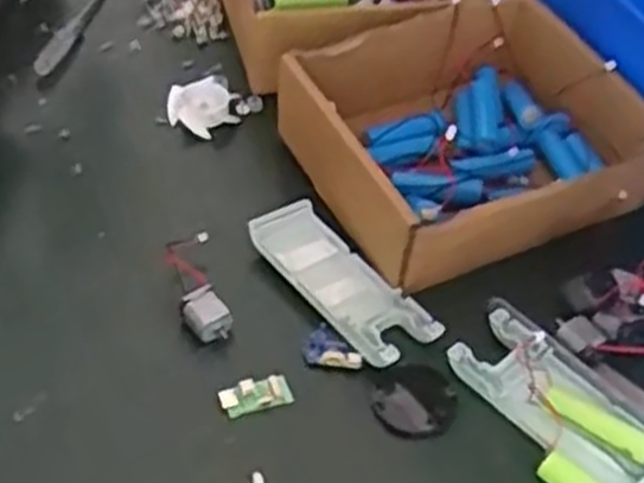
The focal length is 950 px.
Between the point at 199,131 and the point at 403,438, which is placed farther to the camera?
the point at 199,131

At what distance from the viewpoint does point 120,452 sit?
16.07 inches

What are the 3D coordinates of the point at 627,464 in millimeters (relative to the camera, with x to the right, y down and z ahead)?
(130, 95, 403)

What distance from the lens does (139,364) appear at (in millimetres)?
438

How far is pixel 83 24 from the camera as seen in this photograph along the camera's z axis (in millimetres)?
599

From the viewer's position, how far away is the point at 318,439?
0.41 m

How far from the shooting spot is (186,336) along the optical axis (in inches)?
17.62

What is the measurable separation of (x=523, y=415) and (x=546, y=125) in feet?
0.63

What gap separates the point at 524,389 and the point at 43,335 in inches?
8.87

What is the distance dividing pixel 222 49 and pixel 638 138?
0.26 metres

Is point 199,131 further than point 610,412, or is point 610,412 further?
point 199,131

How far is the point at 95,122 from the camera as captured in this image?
1.798 feet

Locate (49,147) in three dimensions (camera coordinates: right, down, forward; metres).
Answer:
(-0.153, -0.052, 0.537)

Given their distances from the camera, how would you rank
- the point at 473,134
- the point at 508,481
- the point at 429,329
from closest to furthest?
the point at 508,481, the point at 429,329, the point at 473,134

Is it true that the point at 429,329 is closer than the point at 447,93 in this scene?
Yes

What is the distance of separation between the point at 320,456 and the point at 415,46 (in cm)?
24.5

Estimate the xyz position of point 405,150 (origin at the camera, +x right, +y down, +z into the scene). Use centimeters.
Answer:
(4.5, -5.0, 52.2)

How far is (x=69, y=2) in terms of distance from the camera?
0.61 meters

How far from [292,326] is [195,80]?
0.18 meters

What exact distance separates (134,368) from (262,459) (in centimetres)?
7.6

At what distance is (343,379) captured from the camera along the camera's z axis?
17.24 inches

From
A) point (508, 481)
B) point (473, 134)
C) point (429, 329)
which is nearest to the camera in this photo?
point (508, 481)

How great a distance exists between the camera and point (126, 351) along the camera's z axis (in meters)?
0.45
